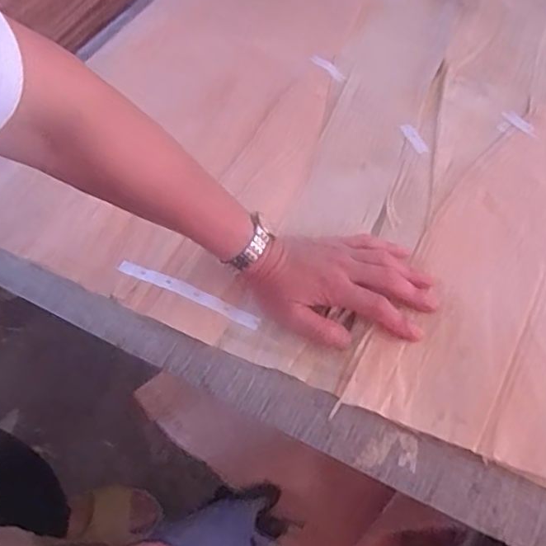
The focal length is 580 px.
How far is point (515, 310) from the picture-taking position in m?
0.501

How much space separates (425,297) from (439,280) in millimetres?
24

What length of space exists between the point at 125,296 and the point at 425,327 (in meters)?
0.283

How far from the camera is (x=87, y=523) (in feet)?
3.688

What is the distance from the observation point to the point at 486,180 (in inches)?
23.11

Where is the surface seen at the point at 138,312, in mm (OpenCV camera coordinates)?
(-128, 37, 552)

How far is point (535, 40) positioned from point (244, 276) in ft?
1.569

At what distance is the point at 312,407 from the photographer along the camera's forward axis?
0.491m

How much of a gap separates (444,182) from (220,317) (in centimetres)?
26.8

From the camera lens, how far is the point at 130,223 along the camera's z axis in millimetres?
615

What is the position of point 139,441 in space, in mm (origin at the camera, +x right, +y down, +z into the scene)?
(-290, 367, 1270)

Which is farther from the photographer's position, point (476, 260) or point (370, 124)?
point (370, 124)

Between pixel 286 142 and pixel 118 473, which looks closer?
pixel 286 142

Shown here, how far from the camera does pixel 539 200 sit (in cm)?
56.4

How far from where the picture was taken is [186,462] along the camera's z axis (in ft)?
4.055

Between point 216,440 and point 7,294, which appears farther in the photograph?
point 7,294

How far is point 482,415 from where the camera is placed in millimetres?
456

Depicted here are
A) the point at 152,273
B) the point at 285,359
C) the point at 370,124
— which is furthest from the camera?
the point at 370,124

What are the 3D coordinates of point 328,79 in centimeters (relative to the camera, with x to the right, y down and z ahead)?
(6.7, -23.1, 69.4)

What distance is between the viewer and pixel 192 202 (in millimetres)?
460

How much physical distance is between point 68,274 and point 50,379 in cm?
87.2

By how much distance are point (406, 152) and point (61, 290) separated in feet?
1.259

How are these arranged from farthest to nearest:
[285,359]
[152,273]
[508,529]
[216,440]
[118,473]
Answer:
[118,473]
[216,440]
[152,273]
[285,359]
[508,529]
